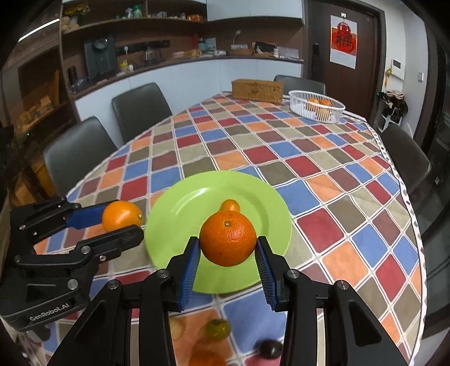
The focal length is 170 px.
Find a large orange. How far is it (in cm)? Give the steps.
Pixel: (227, 236)
Edges: (207, 258), (247, 218)
Size in the image = sqrt((247 - 207)^2 + (258 - 218)^2) = 57 px
Real size: about 3.8 cm
Distance from the camera = focal length * real size / size in the image = 170 * 3.8 / 57 = 11.3 cm
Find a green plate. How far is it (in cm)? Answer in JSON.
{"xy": [179, 214], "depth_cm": 27.8}
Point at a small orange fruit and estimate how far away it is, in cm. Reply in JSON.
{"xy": [119, 214], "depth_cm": 11.4}
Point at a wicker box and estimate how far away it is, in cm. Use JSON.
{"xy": [261, 90], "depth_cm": 71.7}
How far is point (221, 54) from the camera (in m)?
1.54
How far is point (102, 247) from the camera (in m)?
0.09
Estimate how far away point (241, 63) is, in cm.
146.4
